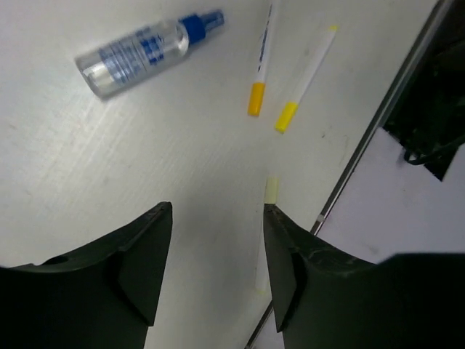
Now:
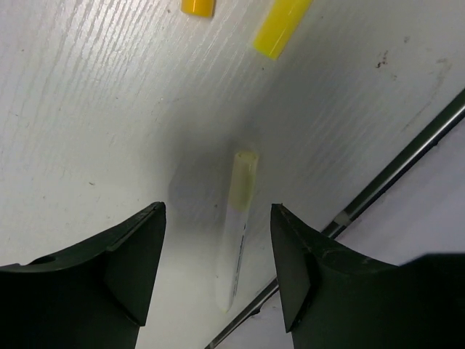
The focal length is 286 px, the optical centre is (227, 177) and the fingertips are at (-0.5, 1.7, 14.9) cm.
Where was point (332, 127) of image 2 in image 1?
[308, 164]
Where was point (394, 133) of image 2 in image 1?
[335, 167]
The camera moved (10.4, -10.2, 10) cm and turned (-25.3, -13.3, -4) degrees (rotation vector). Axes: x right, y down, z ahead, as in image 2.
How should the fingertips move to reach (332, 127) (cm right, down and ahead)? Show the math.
Same point in image 1: (308, 164)
Lens distortion: small
With the camera's turn undone = (308, 164) rotated by (25.3, 13.3, 4) degrees = (411, 26)
Disparity in y = 26 − 127 = -101 px
Pixels from centre = 26 − 177 = -151 px
Depth = (focal length × move down − pixels from centre × move ahead) / disparity = (286 × (-10.2) − (-151) × 10) / (-101) = (-2917.2 − (-1510)) / (-101) = -1407.2 / (-101) = 13.9 cm
Right of the camera = (x − centre x) × depth / focal length = (332 − 227) × 13.9 / 286 = 5.1 cm
Down from the camera = (y − centre y) × depth / focal length = (127 − 177) × 13.9 / 286 = -2.4 cm
From the fingertips = (right, down, depth) − fingertips = (5.1, -2.4, 13.9) − (-0.5, 1.7, 14.9) = (5.6, -4.1, -1.0) cm
Between the fingers? no
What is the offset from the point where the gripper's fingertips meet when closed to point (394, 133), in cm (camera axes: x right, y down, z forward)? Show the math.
Same point in image 1: (335, 167)
Lens distortion: small
With the camera's turn undone = (335, 167) rotated by (25.3, 13.3, 4) degrees = (447, 30)
Disparity in y = 30 − 133 = -103 px
Pixels from centre = 30 − 177 = -147 px
Depth = (focal length × move down − pixels from centre × move ahead) / disparity = (286 × (-10.2) − (-147) × 10) / (-103) = (-2917.2 − (-1470)) / (-103) = -1447.2 / (-103) = 14.1 cm
Right of the camera ≈ 8.4 cm
Down from the camera ≈ -2.2 cm
From the fingertips = (right, down, depth) − fingertips = (8.4, -2.2, 14.1) − (-0.5, 1.7, 14.9) = (8.9, -3.9, -0.8) cm
Between the fingers? no
